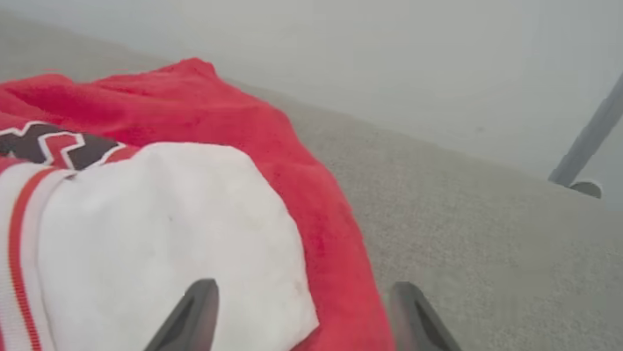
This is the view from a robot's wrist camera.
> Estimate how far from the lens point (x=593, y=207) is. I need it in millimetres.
345
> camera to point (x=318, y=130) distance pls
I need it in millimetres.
351
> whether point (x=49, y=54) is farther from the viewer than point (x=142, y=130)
yes
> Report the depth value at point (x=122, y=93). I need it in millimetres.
286
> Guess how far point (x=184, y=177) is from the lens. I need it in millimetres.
168
